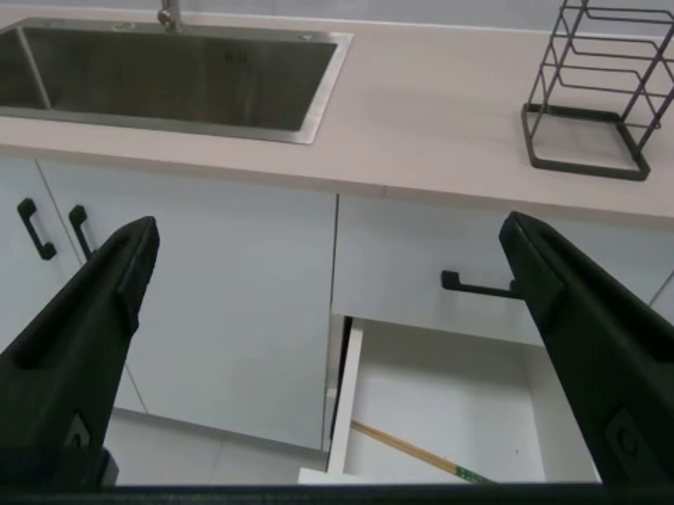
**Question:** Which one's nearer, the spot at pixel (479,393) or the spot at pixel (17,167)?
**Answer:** Closer: the spot at pixel (17,167)

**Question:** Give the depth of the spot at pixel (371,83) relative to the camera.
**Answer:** Close to 71.4 centimetres.

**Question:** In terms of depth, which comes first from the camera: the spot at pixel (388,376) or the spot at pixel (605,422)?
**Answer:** The spot at pixel (605,422) is in front.

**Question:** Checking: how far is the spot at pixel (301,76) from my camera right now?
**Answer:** About 86.6 centimetres from the camera.

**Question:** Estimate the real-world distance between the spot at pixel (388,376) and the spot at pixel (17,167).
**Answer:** 62.8 centimetres or so.

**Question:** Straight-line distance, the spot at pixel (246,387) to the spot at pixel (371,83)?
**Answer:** About 55.2 centimetres.

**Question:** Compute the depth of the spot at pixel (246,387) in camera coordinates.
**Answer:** Somewhere near 81.5 centimetres.

